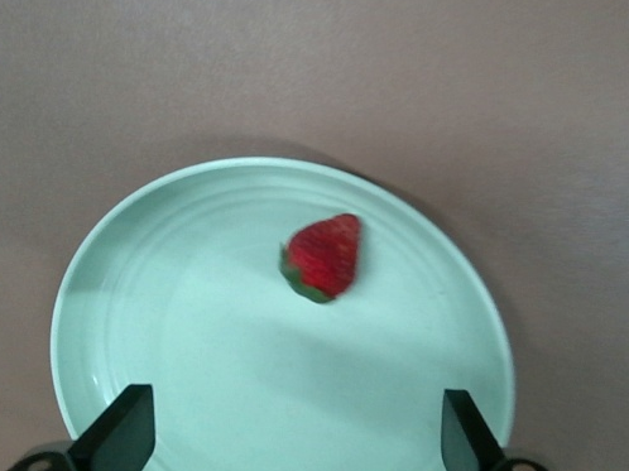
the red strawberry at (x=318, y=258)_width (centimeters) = 3.0
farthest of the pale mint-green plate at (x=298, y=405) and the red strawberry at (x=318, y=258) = pale mint-green plate
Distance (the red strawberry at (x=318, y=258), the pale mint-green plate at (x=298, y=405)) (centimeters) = 8.5
